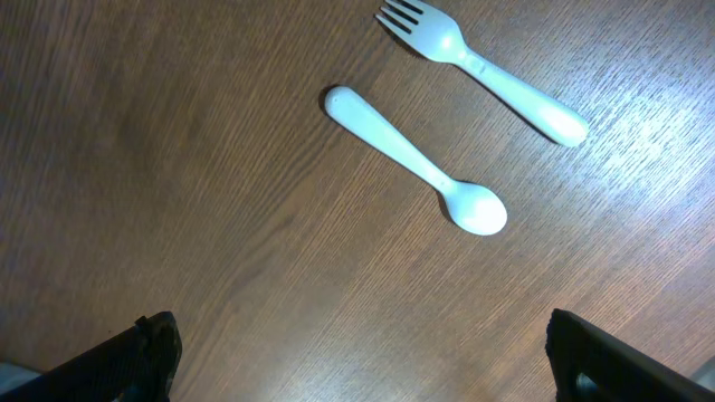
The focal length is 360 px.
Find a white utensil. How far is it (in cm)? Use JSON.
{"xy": [477, 211], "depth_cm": 25.9}
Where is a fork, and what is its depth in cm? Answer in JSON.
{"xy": [430, 32], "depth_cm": 21.8}
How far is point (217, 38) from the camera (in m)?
0.229
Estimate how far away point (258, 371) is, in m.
0.324
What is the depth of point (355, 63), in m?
0.234
